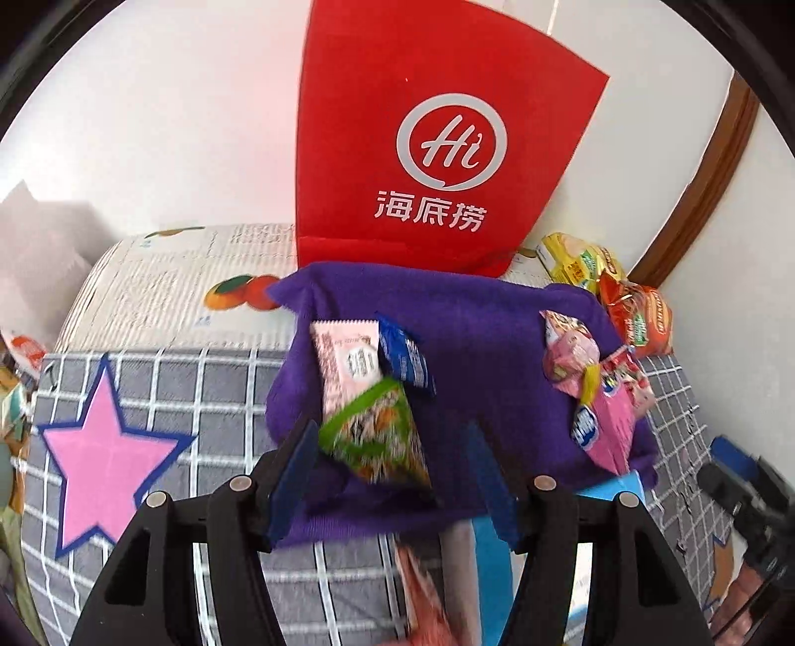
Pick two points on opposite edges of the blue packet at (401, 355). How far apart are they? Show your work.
Actual size: about 2.5 cm
Edge pixels: (387, 362), (418, 348)
Size in the image = sqrt((418 - 387)^2 + (362 - 348)^2) = 34 px
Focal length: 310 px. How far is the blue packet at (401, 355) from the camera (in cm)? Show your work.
Distance from the camera = focal length * actual size / size in the image = 310 * 2.5 / 34 = 22.8 cm
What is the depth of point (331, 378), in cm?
20.7
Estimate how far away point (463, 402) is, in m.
0.24
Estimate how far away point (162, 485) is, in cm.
15.0
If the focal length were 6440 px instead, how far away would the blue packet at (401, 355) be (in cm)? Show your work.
Distance from the camera = focal length * actual size / size in the image = 6440 * 2.5 / 34 = 473.5 cm
